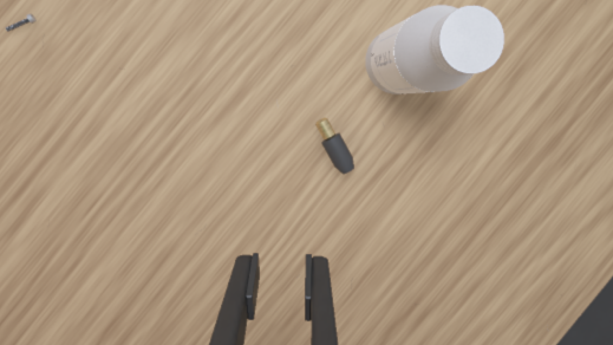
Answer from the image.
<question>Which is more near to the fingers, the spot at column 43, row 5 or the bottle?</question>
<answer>the bottle</answer>
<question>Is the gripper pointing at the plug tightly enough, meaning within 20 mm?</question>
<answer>no</answer>
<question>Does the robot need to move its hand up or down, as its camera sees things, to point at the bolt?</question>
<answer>up</answer>
